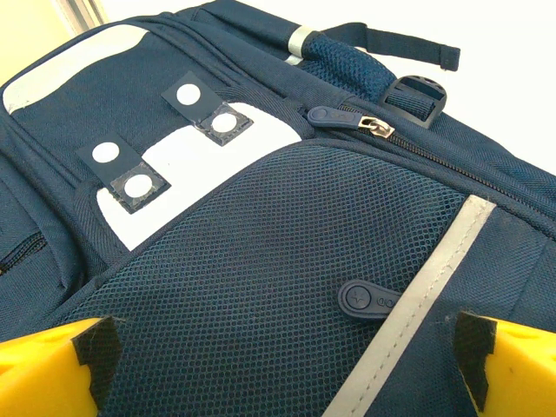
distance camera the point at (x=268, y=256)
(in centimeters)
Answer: It's 13.2cm away.
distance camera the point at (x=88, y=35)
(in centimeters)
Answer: It's 24.2cm away.
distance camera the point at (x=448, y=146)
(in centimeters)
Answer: It's 16.3cm away.
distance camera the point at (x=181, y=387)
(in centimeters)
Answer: It's 10.8cm away.
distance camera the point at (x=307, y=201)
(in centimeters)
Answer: It's 14.7cm away.
